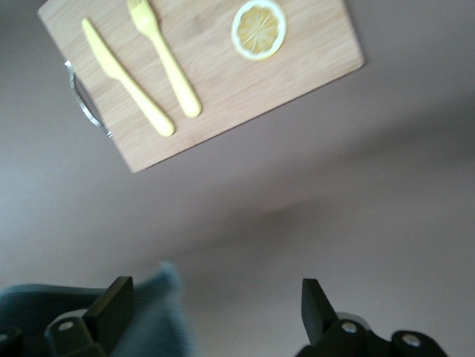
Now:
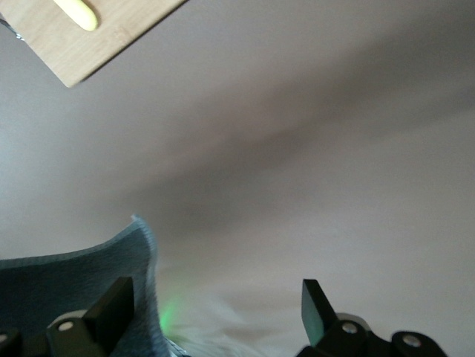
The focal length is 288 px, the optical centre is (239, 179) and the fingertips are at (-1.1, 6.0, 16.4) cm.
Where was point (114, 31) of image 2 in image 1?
[184, 138]
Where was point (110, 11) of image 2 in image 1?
[185, 125]
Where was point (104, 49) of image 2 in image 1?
[172, 149]
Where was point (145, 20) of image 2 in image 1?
[209, 133]
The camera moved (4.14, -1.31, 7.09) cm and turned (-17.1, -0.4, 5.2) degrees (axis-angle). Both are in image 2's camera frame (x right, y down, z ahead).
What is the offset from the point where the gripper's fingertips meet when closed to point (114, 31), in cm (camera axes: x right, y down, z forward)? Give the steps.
Same point in image 1: (184, 138)
Lens distortion: small
Corrected for the turn = (184, 138) rotated by (17.1, 0.4, -5.2) degrees = (173, 50)
Parallax in x = 173 − 114 = 59 px
Pixels from centre = 173 − 239 = -66 px
Depth = (focal length × move right − pixels from centre × move ahead) ÷ parallax = (288 × 4.14 − (-66) × 7.09) ÷ 59 = (1192.32 − (-467.94)) ÷ 59 = 1660.26 ÷ 59 = 28.1 cm
Right of the camera ≈ -12.3 cm
Down from the camera ≈ -14.6 cm
Offset = (right, down, depth) − fingertips = (-12.3, -14.6, 28.1) − (-1.1, 6.0, 16.4) = (-11.2, -20.6, 11.7) cm
If I closed now, would that point be between the fingertips? no
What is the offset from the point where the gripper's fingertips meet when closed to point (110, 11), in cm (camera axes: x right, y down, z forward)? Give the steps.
Same point in image 1: (185, 125)
Lens distortion: small
Corrected for the turn = (185, 125) rotated by (17.1, 0.4, -5.2) degrees = (172, 34)
Parallax in x = 172 − 110 = 62 px
Pixels from centre = 172 − 239 = -67 px
Depth = (focal length × move right − pixels from centre × move ahead) ÷ parallax = (288 × 4.14 − (-67) × 7.09) ÷ 62 = (1192.32 − (-475.03)) ÷ 62 = 1667.35 ÷ 62 = 26.9 cm
Right of the camera ≈ -12.1 cm
Down from the camera ≈ -15.9 cm
Offset = (right, down, depth) − fingertips = (-12.1, -15.9, 26.9) − (-1.1, 6.0, 16.4) = (-11.0, -21.9, 10.5) cm
If I closed now, would that point be between the fingertips? no
